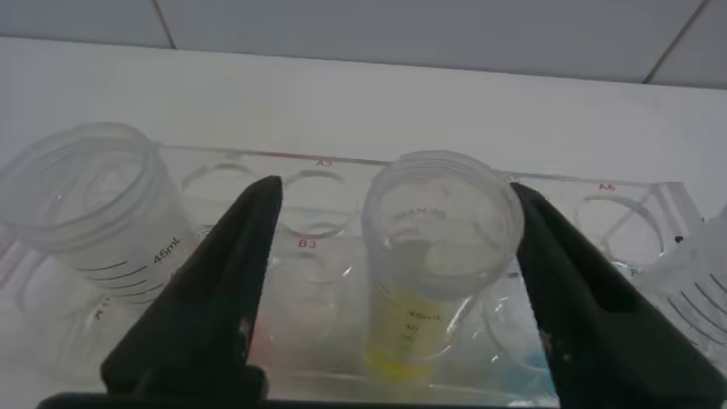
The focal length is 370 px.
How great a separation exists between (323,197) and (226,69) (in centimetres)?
15.8

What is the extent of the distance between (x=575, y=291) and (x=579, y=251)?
0.01 metres

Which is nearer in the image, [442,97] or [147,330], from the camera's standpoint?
[147,330]

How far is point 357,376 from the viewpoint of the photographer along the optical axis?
0.16 metres

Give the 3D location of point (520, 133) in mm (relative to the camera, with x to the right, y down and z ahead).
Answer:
(114, -54, 263)

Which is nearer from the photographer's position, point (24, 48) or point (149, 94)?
point (149, 94)

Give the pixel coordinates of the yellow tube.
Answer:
(437, 261)

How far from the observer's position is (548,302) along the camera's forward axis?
9.1 centimetres

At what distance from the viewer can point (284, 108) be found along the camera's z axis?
0.28 m

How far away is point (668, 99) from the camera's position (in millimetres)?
290

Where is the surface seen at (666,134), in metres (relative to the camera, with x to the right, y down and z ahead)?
(0.222, -0.054, 0.265)

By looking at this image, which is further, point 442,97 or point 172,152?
point 442,97

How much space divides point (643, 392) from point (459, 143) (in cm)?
21.0

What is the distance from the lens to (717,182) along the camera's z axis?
9.43 inches

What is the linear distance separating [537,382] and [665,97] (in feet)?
0.88

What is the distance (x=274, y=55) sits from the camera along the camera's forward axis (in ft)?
1.02

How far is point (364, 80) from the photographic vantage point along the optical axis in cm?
29.5

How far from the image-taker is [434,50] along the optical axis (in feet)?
0.96
